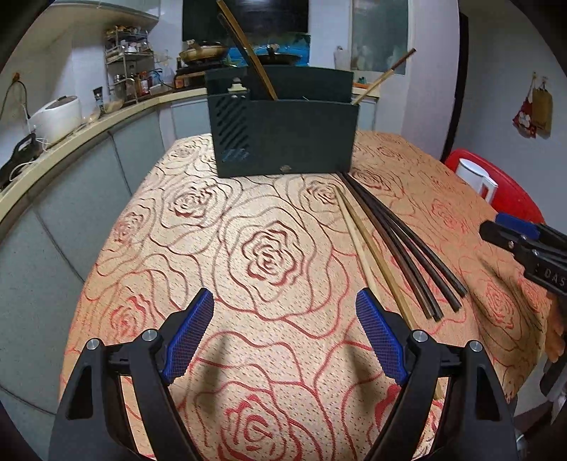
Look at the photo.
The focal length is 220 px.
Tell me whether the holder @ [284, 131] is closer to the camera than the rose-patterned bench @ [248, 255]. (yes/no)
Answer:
no
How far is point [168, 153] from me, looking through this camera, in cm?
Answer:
42.0 centimetres
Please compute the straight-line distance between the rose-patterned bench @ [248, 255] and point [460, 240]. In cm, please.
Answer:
26.5 centimetres
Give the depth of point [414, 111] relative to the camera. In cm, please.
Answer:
75.8 centimetres
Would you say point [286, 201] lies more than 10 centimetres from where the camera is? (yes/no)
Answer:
yes
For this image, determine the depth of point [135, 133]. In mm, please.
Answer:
727 millimetres
